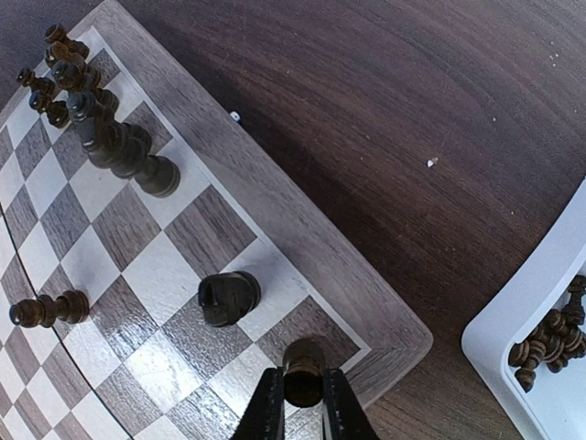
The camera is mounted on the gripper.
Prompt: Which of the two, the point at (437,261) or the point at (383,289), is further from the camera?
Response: the point at (437,261)

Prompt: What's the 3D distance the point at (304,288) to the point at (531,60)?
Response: 21.2 centimetres

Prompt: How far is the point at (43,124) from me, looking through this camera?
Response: 14.1 centimetres

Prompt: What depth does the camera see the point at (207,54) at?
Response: 16.5 centimetres

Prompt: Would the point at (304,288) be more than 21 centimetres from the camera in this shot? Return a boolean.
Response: false

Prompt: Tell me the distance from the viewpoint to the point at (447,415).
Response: 12.9 centimetres

